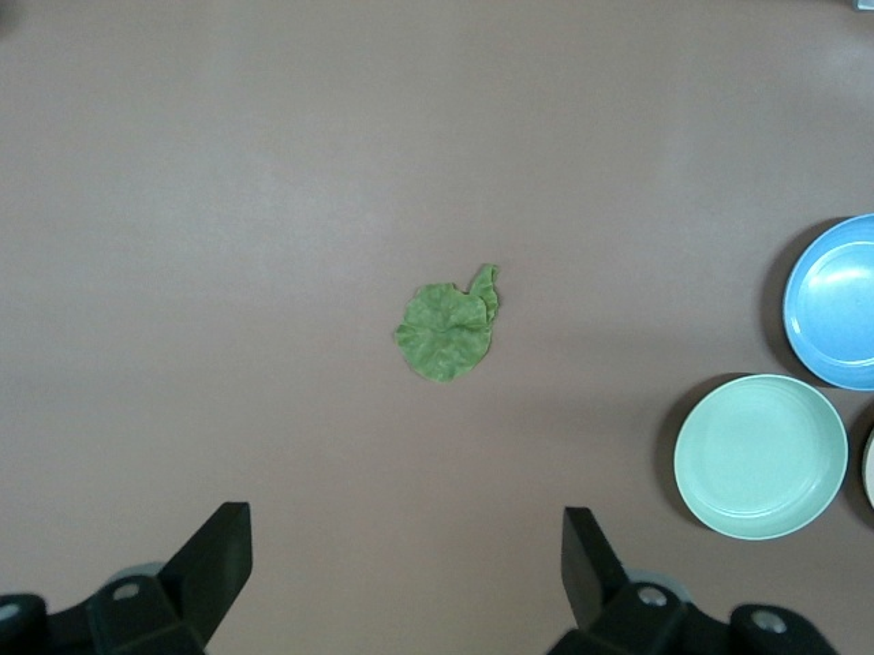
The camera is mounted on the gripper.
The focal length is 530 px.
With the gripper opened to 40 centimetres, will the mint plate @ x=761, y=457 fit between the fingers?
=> yes
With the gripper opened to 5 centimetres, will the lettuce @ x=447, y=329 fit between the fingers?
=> no
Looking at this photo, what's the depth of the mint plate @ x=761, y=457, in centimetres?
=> approximately 62.2 centimetres
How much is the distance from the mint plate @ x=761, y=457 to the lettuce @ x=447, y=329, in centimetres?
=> approximately 40.3 centimetres
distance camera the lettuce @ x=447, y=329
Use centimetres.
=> approximately 61.1 centimetres
